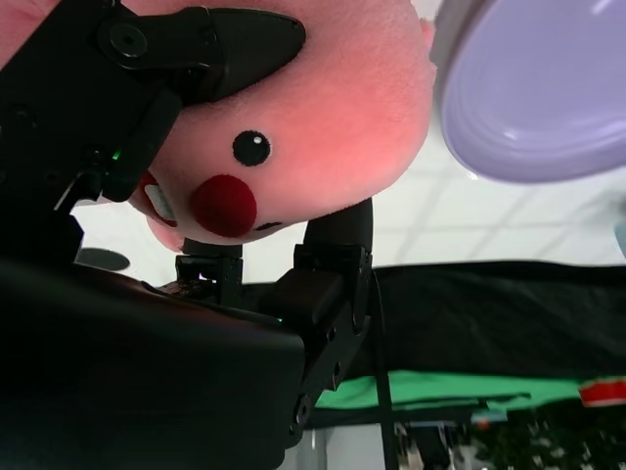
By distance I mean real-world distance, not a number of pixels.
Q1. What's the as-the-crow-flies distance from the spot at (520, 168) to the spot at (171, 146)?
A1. 27.3 centimeters

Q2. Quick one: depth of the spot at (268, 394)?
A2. 7.7 centimeters

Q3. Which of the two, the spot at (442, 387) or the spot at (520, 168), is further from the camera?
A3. the spot at (442, 387)

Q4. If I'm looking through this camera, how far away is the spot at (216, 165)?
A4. 8.4 centimeters

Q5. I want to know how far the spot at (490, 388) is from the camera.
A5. 82.8 centimeters

